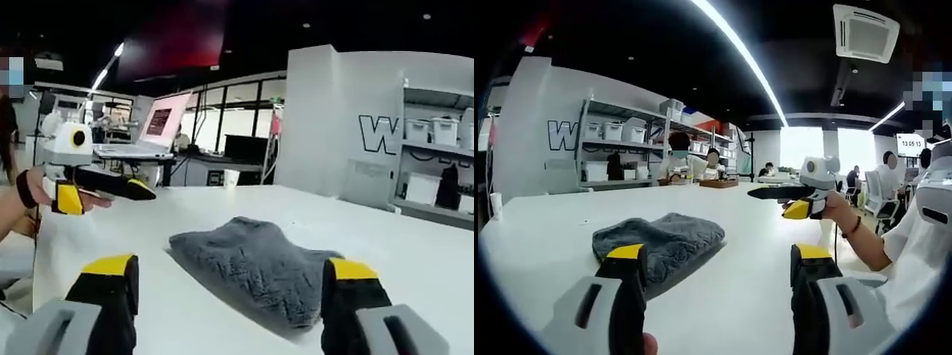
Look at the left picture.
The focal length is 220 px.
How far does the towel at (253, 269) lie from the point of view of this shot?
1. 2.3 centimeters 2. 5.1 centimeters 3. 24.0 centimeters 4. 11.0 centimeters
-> 3.
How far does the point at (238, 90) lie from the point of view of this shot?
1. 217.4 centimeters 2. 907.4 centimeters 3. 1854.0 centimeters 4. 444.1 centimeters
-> 4.
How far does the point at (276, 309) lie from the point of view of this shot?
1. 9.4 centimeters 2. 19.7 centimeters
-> 2.
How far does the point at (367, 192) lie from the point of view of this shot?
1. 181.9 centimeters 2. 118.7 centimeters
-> 1.
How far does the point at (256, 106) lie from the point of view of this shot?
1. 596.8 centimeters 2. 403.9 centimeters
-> 2.
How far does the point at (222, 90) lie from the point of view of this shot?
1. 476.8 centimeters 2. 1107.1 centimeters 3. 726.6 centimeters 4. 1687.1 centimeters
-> 1.
